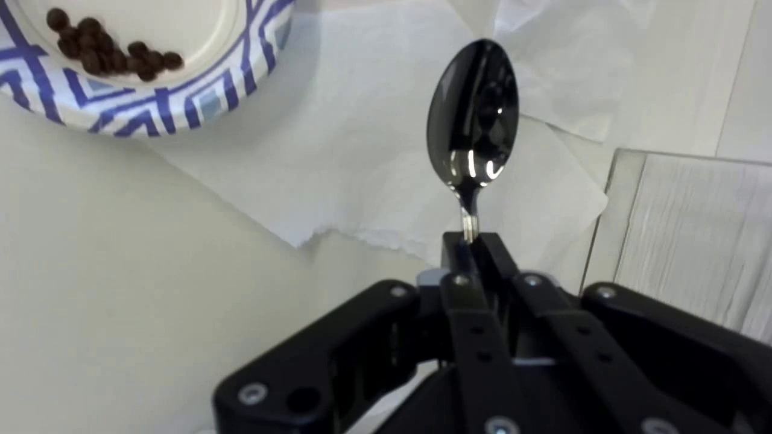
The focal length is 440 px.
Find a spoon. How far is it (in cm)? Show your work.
Pixel: (475, 103)
Endpoints: (427, 129), (512, 149)
Size in the image = √((512 - 427)² + (149 - 129)²) = 87 px
Physical size ≈ 3.4 cm
Depth = focal length × physical size / size in the image = 440 × 3.4 / 87 = 17.2 cm
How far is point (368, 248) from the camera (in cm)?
29.6
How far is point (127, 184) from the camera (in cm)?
24.2
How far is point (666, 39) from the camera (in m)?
0.346
